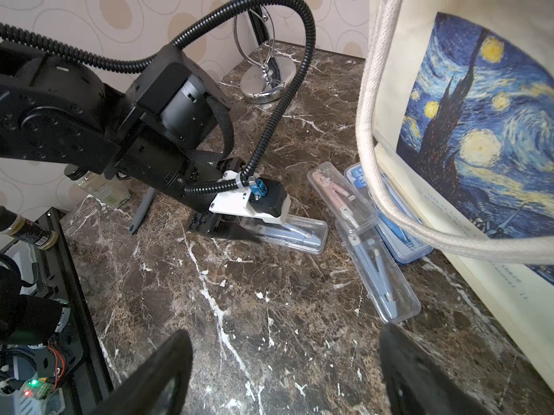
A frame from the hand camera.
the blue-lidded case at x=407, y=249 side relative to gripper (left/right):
right
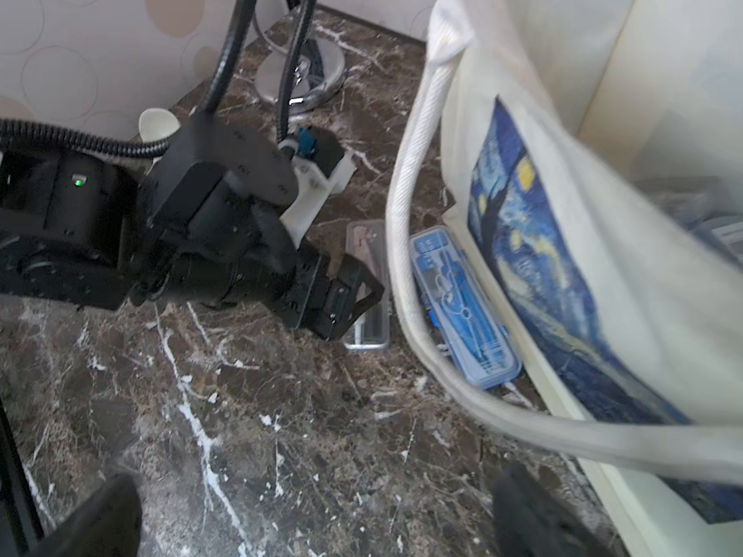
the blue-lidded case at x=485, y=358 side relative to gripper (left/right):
right
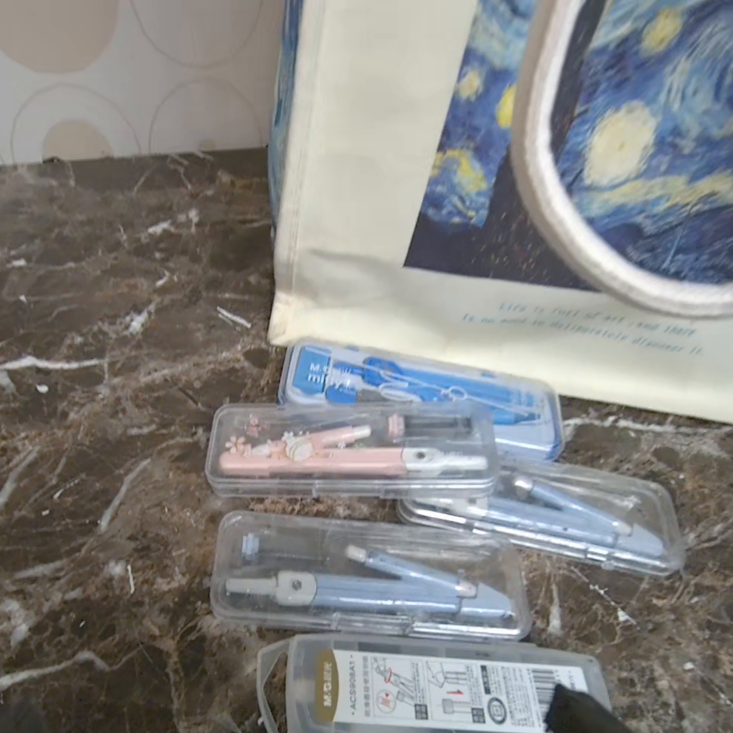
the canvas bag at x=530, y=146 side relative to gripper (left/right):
right
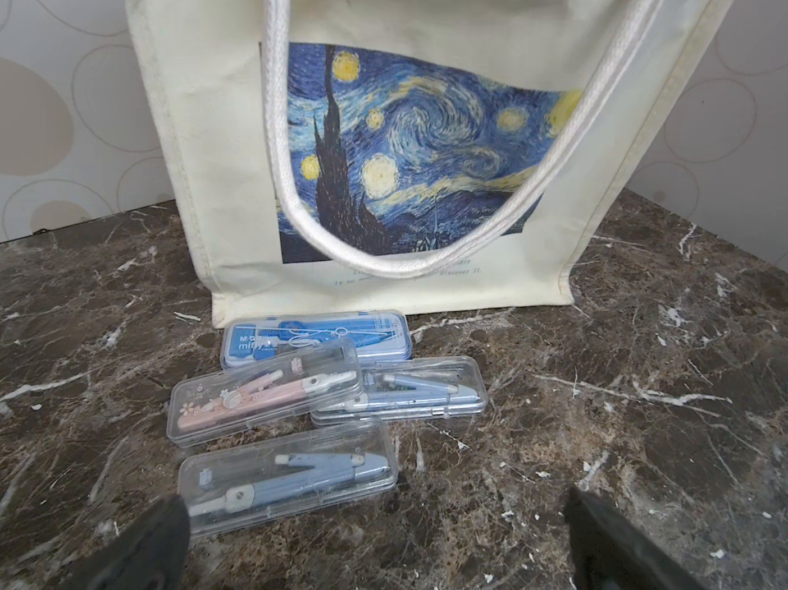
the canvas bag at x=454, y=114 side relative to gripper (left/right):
right
